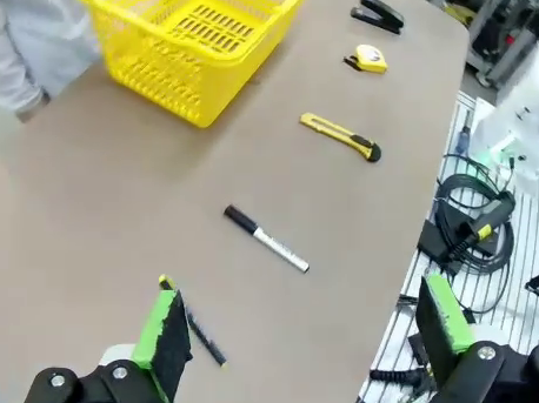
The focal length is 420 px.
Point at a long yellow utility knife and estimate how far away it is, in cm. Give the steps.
Position in the image: (367, 147)
Opposite edges: (305, 114), (381, 157)
Span in pixels = sqrt((381 - 305)^2 + (157 - 114)^2) = 87 px
Real span: about 14.5 cm
Distance from the camera = focal length * real span / span in pixels = 420 * 14.5 / 87 = 70.0 cm
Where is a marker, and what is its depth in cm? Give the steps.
Position in the image: (233, 214)
Opposite edges: (226, 208), (307, 270)
Span in pixels = sqrt((307 - 226)^2 + (270 - 208)^2) = 102 px
Real span: about 13.9 cm
Distance from the camera = focal length * real span / span in pixels = 420 * 13.9 / 102 = 57.2 cm
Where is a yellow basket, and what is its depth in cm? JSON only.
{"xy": [192, 6], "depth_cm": 77.4}
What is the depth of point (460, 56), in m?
0.930
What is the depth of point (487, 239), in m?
0.841
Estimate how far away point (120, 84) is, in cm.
64.6
